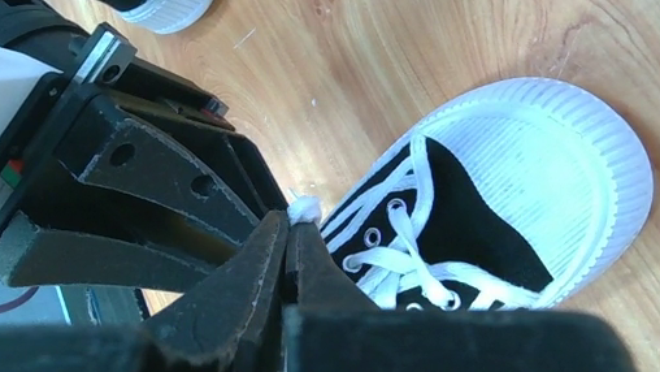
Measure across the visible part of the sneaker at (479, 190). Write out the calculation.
Real span ≈ 8.7 cm
Endpoints: (418, 122), (572, 293)
Span in pixels = sqrt((572 - 418)^2 + (293 - 122)^2) = 230 px
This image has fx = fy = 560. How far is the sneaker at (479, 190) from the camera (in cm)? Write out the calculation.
Depth = focal length * real span / span in pixels = 560 * 8.7 / 230 = 21.2 cm
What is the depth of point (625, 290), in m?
0.217
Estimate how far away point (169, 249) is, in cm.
18.5
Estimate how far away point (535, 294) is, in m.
0.201
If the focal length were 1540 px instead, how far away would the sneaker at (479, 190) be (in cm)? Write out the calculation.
Depth = focal length * real span / span in pixels = 1540 * 8.7 / 230 = 58.3 cm
